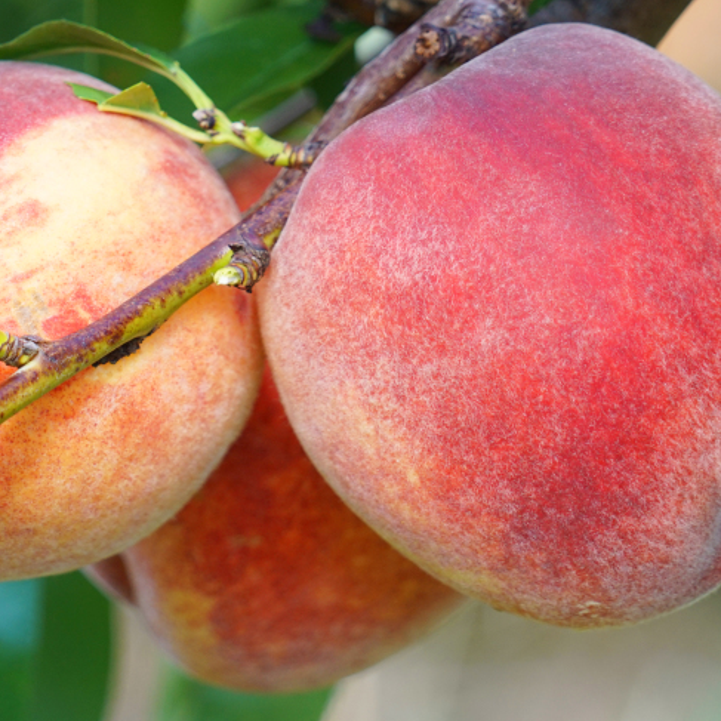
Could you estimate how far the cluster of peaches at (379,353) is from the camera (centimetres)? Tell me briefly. Depth: 21.3cm.
